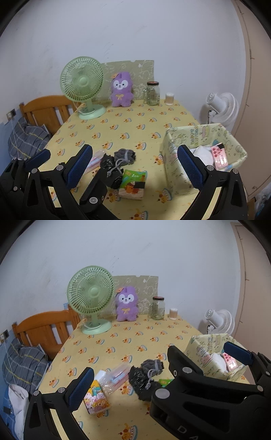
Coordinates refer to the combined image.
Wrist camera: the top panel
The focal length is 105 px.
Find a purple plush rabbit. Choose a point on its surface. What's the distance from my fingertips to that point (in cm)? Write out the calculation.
Where the fingertips would meet: at (135, 144), depth ≈ 12.9 cm
Purple plush rabbit: at (121, 90), depth ≈ 59.9 cm
Ahead = object depth - fingertip depth = 59.9 - 12.9 = 47.0 cm
Right of the fingertips ≈ -8.1 cm
Down from the fingertips ≈ -18.5 cm
Distance = sqrt(ahead^2 + right^2 + down^2) = sqrt(47.0^2 + (-8.1)^2 + (-18.5)^2) = 51.2 cm
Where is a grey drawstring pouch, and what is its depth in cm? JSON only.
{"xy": [125, 155], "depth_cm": 26.1}
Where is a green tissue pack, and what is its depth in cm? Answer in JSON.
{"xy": [134, 183], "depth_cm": 19.7}
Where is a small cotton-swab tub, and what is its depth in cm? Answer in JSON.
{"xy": [169, 99], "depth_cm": 61.1}
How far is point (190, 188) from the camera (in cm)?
12.2
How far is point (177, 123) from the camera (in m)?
0.445
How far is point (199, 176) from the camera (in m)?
0.060
